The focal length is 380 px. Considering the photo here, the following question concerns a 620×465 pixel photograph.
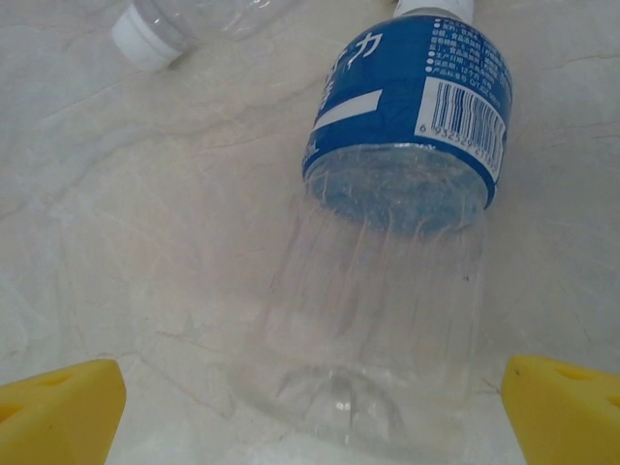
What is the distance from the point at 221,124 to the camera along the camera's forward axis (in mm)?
199

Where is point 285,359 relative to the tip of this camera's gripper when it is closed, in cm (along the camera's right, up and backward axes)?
(-1.0, -2.0, -7.2)

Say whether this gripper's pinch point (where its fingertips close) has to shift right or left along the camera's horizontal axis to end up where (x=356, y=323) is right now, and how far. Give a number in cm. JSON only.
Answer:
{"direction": "right", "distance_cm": 2.0}

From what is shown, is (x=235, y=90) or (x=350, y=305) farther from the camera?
(x=235, y=90)

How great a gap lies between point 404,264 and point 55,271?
201mm

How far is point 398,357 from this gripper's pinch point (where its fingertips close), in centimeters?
6.7

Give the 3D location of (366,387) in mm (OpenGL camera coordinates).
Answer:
(24, -61, -151)

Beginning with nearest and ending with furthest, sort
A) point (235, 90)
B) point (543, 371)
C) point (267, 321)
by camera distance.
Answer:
1. point (543, 371)
2. point (267, 321)
3. point (235, 90)

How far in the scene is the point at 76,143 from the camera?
9.32 inches

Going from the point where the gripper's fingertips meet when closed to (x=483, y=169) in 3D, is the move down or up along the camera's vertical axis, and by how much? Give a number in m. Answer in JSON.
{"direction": "up", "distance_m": 0.052}

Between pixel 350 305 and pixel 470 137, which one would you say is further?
pixel 350 305

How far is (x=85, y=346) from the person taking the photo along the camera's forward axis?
0.206m

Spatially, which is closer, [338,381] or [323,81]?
[338,381]

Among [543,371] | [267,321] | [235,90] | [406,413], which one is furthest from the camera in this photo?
[235,90]

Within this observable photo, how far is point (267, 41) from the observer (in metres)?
0.197

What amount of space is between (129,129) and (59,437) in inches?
7.47

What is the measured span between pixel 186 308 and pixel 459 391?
4.99 inches

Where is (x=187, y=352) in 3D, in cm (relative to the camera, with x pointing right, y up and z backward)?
(-5.7, -5.7, -18.3)

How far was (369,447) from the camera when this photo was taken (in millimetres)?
147

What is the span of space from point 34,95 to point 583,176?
0.322 metres

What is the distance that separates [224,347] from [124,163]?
4.82 inches

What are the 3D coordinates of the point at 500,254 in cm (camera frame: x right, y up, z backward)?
(7.3, -0.8, -14.2)

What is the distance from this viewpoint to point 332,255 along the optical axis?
0.542 feet

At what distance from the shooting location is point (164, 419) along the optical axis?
0.181m

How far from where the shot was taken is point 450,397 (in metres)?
0.140

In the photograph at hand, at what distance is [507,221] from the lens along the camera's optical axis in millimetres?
143

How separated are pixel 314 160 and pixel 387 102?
26mm
